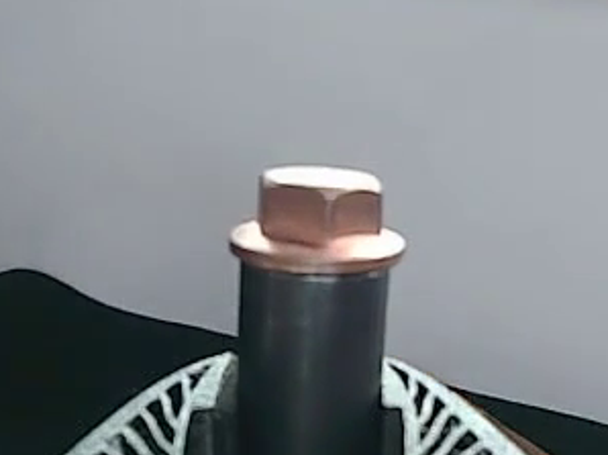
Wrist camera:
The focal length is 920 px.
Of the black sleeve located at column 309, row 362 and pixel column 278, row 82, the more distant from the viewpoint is pixel column 278, row 82.
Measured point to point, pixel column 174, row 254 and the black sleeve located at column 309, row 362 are 15 inches apart.
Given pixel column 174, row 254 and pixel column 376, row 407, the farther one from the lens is pixel column 174, row 254.
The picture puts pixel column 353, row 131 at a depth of 17 inches.
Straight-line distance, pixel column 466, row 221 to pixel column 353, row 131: 3 inches.
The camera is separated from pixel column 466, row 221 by 17 inches.
